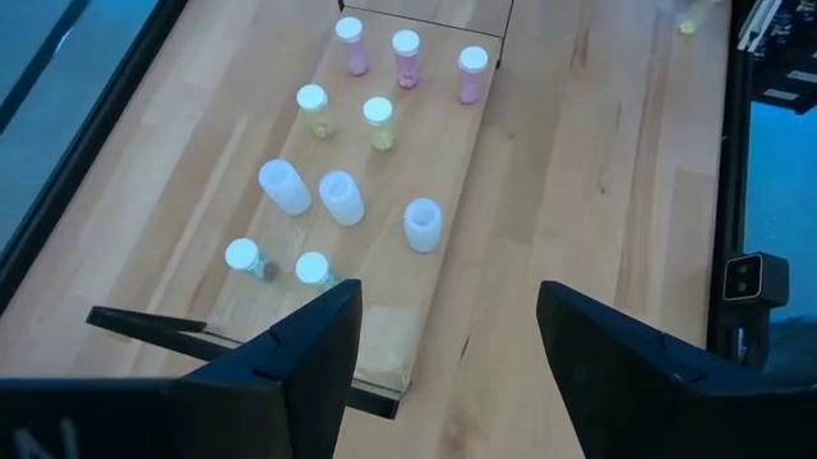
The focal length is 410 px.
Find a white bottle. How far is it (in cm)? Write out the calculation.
Pixel: (338, 191)
Endpoints: (325, 205), (358, 191)
Size in pixels = sqrt((358 - 325)^2 + (205 - 191)^2) = 36 px
True size: about 3.1 cm
Distance = focal length * true size / size in pixels = 410 * 3.1 / 36 = 35.3 cm
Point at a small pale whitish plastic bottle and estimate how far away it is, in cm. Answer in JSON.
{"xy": [313, 97], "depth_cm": 38.8}
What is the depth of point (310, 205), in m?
0.420
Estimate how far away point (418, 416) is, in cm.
39.6
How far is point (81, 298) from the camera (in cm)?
43.9
